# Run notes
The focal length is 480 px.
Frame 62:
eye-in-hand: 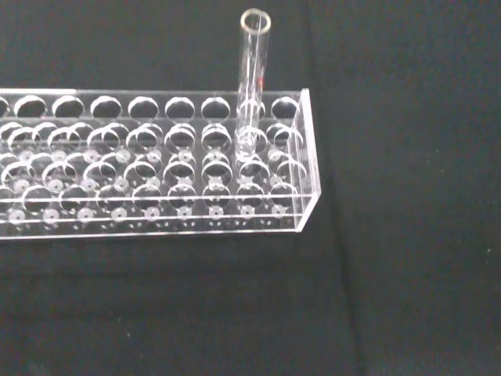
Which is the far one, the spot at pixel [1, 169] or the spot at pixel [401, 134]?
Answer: spot at pixel [401, 134]
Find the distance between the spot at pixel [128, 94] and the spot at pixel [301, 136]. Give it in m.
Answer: 0.121
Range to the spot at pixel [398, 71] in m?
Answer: 0.440
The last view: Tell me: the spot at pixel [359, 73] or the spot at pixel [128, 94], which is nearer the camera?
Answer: spot at pixel [128, 94]
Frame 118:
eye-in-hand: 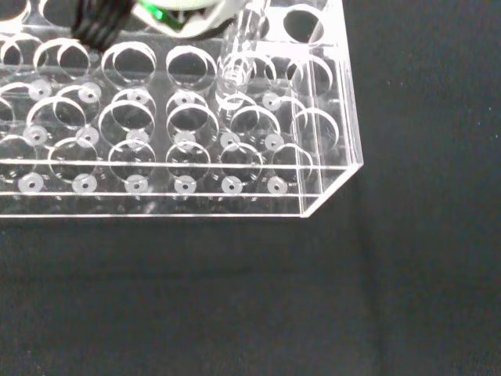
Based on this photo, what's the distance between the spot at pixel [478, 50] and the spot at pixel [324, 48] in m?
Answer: 0.155
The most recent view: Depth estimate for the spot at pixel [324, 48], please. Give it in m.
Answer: 0.213
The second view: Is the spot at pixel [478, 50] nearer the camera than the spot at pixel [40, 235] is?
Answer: no
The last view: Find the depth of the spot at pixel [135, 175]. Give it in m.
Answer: 0.239
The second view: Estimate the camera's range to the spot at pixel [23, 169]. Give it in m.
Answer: 0.228
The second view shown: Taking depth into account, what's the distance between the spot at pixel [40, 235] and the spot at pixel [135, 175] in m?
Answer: 0.052
